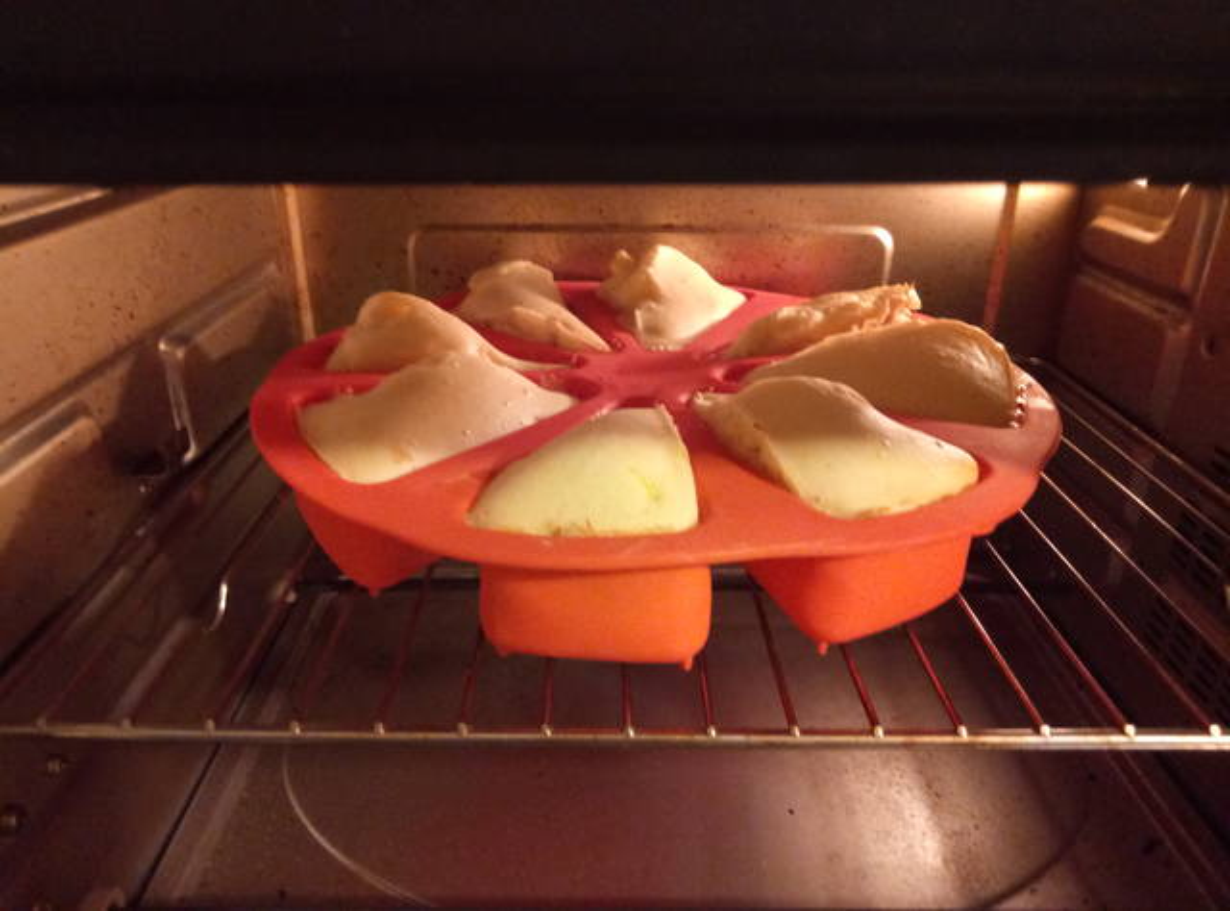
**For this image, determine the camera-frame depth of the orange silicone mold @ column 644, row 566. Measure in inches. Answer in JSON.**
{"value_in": 14.2}

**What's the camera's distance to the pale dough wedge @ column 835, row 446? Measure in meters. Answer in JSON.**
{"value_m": 0.397}

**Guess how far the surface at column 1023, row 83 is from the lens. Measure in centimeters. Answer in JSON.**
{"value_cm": 24.4}

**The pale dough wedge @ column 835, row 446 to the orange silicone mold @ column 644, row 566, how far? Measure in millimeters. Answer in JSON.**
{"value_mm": 79}

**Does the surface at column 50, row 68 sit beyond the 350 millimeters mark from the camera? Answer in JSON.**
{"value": false}

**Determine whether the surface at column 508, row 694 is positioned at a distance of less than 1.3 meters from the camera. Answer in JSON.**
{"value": true}

